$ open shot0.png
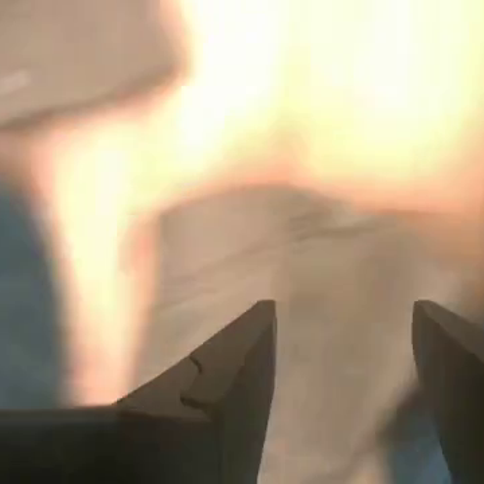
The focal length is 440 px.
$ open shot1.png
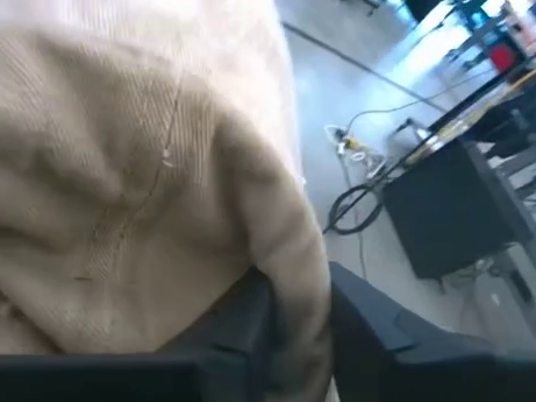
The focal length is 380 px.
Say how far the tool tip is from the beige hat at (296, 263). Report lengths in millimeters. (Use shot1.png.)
It's 18 mm.
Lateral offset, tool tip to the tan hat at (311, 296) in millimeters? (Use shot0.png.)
9 mm to the left, roughly.
